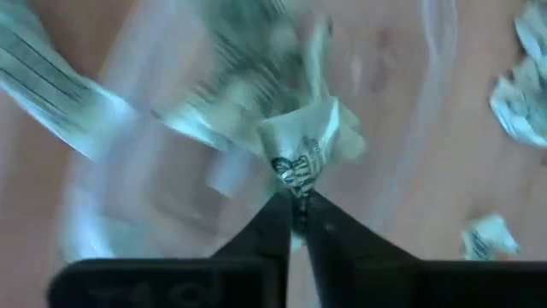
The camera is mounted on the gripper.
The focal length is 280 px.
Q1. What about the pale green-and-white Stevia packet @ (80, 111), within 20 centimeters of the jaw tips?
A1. yes

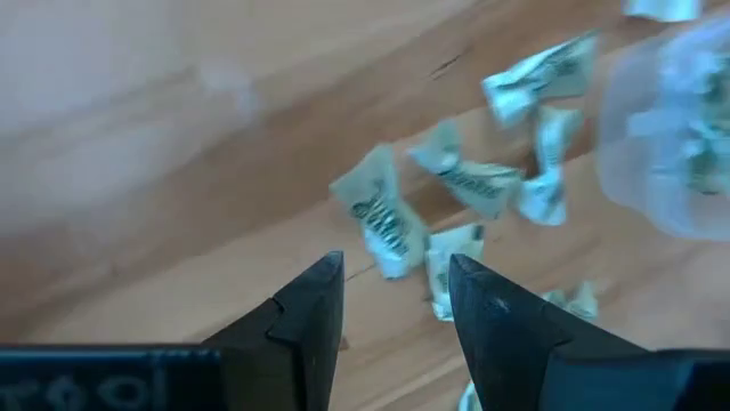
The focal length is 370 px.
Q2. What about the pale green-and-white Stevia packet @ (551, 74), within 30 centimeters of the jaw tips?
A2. yes

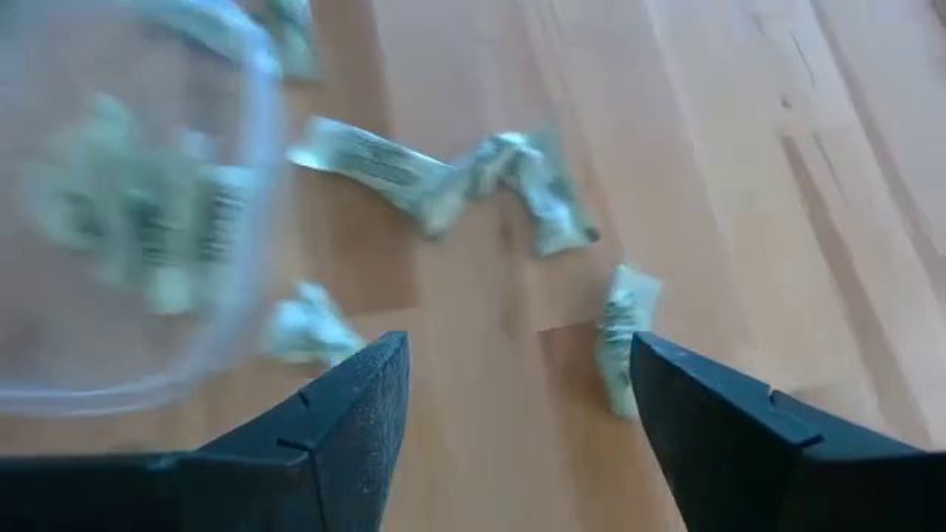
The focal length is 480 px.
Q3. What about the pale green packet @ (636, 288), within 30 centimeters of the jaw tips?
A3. yes

